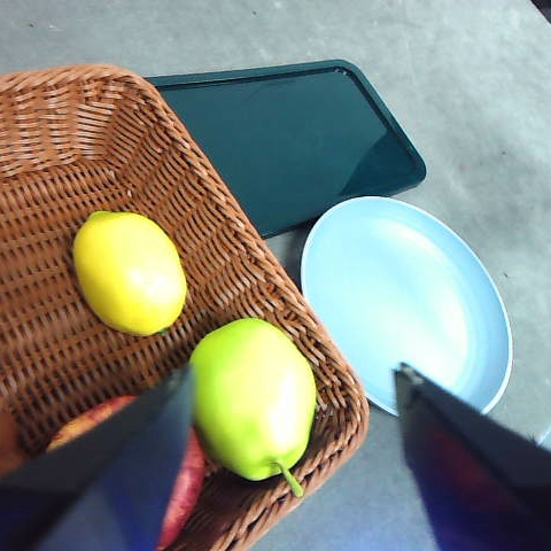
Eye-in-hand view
Q: how much do we shift the wrist sideways to center the fingers on the basket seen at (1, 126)
In inches, please. Tell me briefly.
A: Roughly 7.1 inches to the left for the basket.
Q: Please say if the lemon is on the left or right of the tool. Tell me briefly.
A: I'd say left.
Q: 3 inches forward along the gripper axis — would that still leave it short of the lemon? Write 1 for yes and 0 for no.
A: 1
Q: Would the jaws have to travel up or down in the wrist-cam image to be aimed directly at the basket? Tell me briefly.
A: That's a move up.
Q: Approach-axis distance from fingertips to the basket, please. In inches, please. Tell me briefly.
A: I'd say 9.0 inches.
